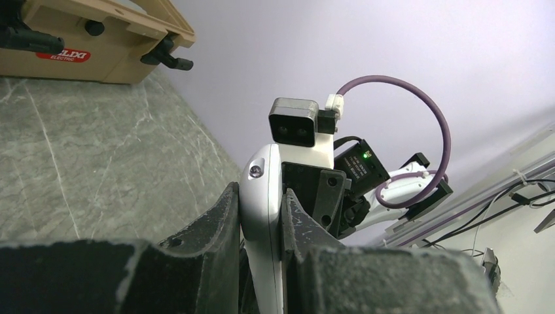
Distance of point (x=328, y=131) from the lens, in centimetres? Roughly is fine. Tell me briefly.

Point (x=328, y=131) lies at roughly 26 cm from the camera.

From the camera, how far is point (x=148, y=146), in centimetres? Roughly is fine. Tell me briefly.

The estimated depth of point (x=148, y=146) from the camera is 53 cm.

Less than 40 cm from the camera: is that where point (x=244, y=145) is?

nope

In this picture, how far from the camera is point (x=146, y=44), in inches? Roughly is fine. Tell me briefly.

Point (x=146, y=44) appears at a camera distance of 19 in.

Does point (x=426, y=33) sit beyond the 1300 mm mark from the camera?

nope

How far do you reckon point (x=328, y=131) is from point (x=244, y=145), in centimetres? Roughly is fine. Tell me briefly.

The estimated distance from point (x=244, y=145) to point (x=328, y=131) is 55 cm.

